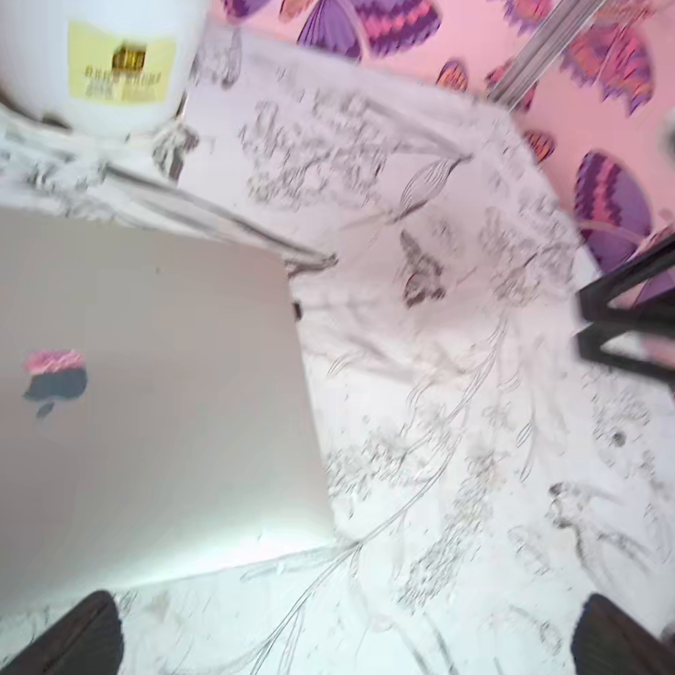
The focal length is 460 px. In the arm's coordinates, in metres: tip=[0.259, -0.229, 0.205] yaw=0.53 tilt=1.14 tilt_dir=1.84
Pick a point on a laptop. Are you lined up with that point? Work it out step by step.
Laptop: at (12, 412)
Where the gripper would land if it went straight down: (163, 664)
Gap right in the picture ~ -0.102 m
Gap up in the picture ~ 0.105 m
Picture right, in the arm's axes = (cos(yaw), sin(yaw)) = (cos(0.53), sin(0.53)) = (0.863, 0.506)
Picture up, in the arm's axes = (-sin(yaw), cos(yaw)) = (-0.506, 0.863)
Move = gap right * picture right + gap up * picture up = -0.102 * (0.863, 0.506) + 0.105 * (-0.506, 0.863) = (-0.141, 0.039) m
Target = tip + move = (0.259, -0.229) + (-0.141, 0.039) = (0.118, -0.190) m
Length of the move = sqrt((-0.141)**2 + 0.039**2) = 0.146 m
Lined up (within 0.02 m)? 0.146 >= 0.02, so no
